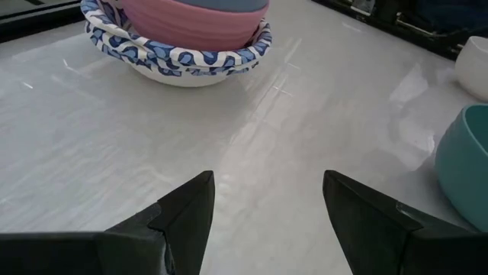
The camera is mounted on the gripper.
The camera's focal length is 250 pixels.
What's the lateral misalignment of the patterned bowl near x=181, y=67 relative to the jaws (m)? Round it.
0.06 meters to the left

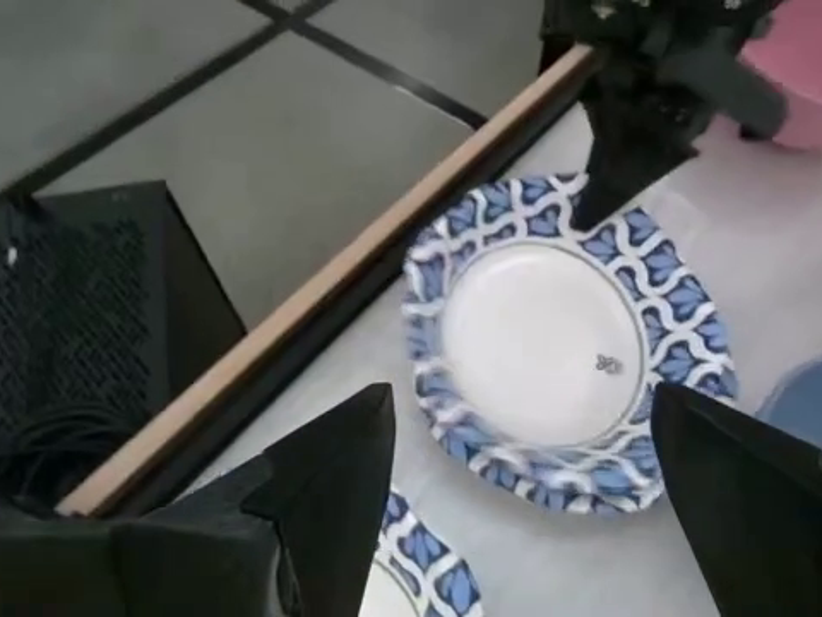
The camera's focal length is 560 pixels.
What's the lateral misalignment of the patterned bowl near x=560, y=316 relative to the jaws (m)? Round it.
0.04 meters to the right

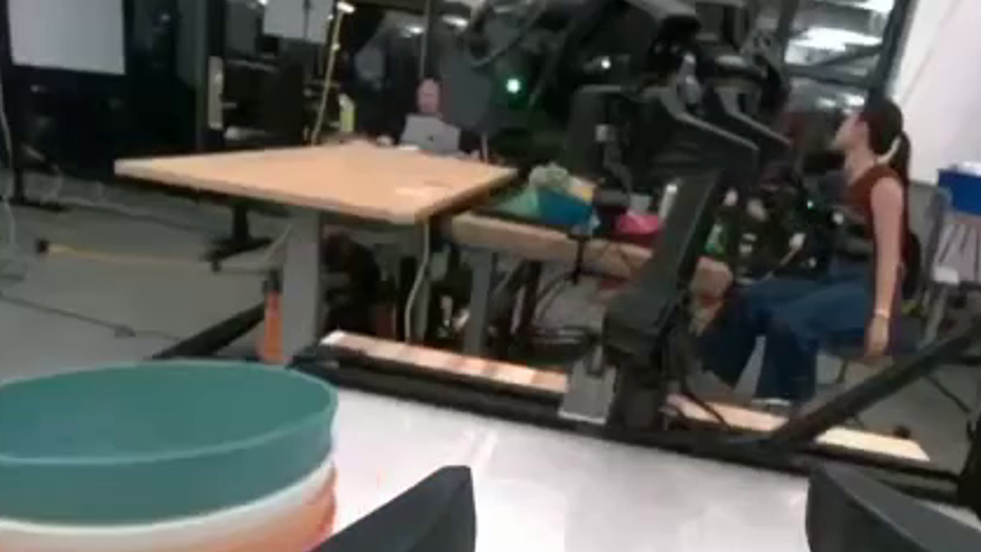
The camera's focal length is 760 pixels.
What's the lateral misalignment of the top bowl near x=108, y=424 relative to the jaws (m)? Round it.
0.23 meters to the left

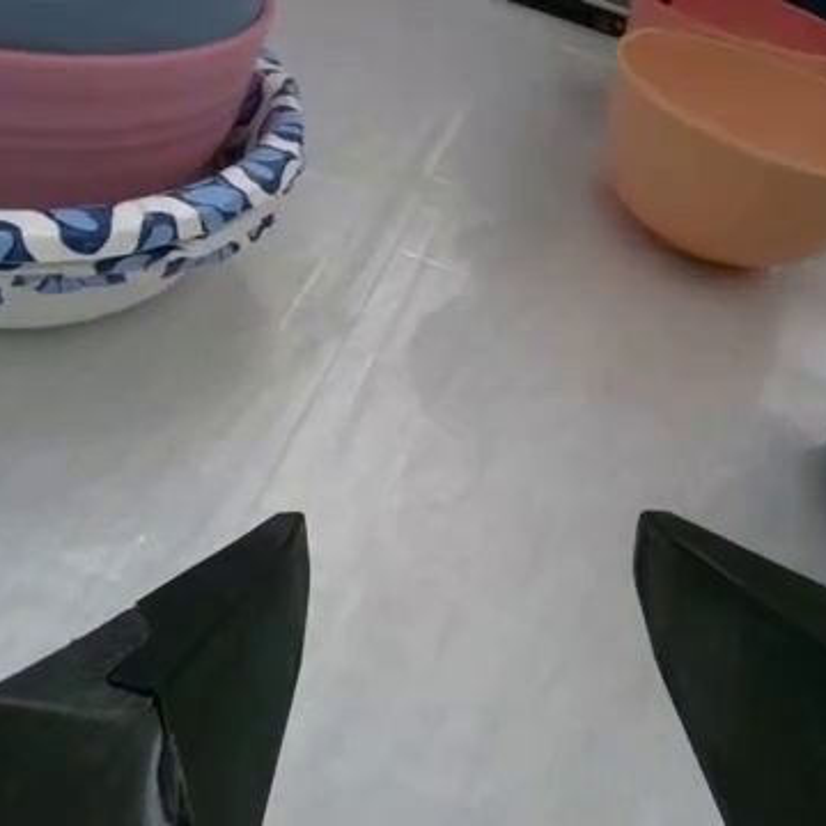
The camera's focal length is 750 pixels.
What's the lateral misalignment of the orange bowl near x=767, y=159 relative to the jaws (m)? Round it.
0.15 meters to the right

